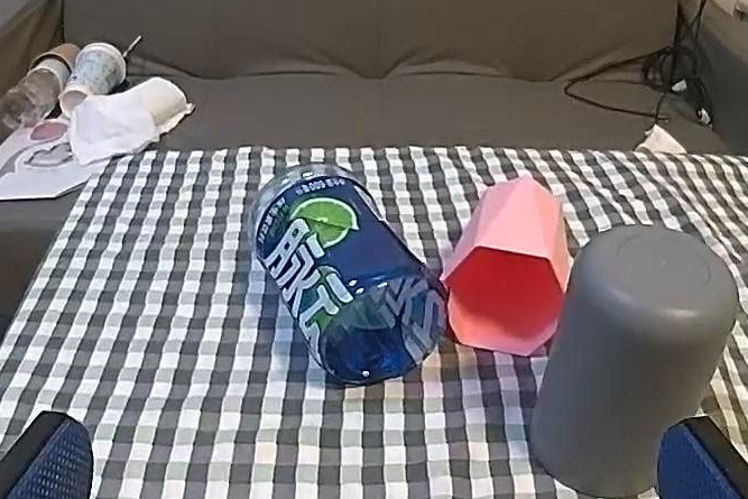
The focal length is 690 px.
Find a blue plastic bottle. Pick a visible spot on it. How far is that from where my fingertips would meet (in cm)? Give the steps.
Where the fingertips would meet: pixel (375, 403), depth ≈ 13.1 cm
Blue plastic bottle: pixel (349, 280), depth ≈ 29.4 cm
Ahead = object depth - fingertip depth = 29.4 - 13.1 = 16.3 cm
Right of the fingertips ≈ -1.2 cm
Down from the fingertips ≈ -1.0 cm
Distance = √(ahead² + right² + down²) = √(16.3² + (-1.2)² + (-1.0)²) = 16.4 cm
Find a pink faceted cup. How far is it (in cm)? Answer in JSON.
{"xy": [506, 280], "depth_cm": 33.1}
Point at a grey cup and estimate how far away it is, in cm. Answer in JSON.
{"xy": [629, 359], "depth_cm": 23.2}
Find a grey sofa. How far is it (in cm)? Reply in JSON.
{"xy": [377, 17], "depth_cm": 117.6}
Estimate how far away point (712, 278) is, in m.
0.238
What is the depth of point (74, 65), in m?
1.069
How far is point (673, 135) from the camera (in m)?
1.049
